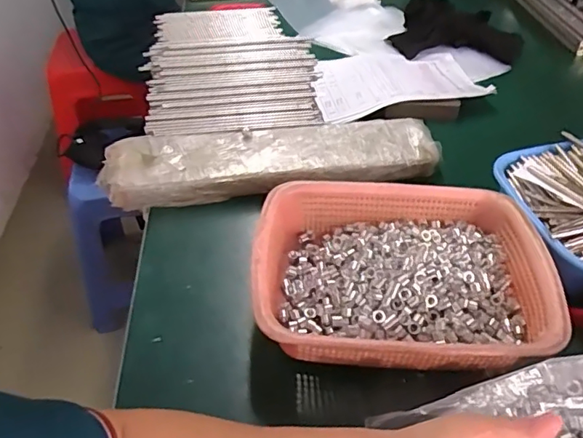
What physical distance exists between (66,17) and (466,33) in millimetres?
961

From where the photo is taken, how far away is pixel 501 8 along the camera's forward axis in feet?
4.20

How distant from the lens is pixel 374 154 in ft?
2.30

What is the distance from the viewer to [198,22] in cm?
103.9

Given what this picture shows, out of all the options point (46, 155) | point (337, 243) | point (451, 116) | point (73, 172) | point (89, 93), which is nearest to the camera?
point (337, 243)

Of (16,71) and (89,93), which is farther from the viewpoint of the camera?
(16,71)

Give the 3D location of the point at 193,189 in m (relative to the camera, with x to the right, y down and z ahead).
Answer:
(-0.124, -0.038, 0.663)

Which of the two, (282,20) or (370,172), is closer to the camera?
(370,172)

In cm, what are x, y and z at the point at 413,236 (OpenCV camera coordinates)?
(13.5, 1.9, 57.4)

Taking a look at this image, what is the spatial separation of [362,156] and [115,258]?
94.7 centimetres

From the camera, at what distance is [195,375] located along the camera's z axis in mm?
504

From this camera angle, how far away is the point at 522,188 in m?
0.60

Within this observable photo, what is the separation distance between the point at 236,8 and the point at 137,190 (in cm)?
61.5

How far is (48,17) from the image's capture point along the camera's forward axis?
1524mm

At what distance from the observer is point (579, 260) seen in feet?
1.76

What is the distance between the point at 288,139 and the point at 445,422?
18.11 inches

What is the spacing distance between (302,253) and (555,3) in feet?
2.91

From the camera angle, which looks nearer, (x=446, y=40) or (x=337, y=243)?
(x=337, y=243)

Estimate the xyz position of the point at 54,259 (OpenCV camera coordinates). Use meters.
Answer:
(-0.660, 0.111, 1.473)

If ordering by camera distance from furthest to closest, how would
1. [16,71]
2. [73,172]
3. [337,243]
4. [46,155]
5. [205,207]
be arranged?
[46,155], [16,71], [73,172], [205,207], [337,243]

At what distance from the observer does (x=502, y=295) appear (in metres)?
0.55

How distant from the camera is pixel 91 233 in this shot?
57.83 inches

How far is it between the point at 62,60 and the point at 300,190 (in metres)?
1.06
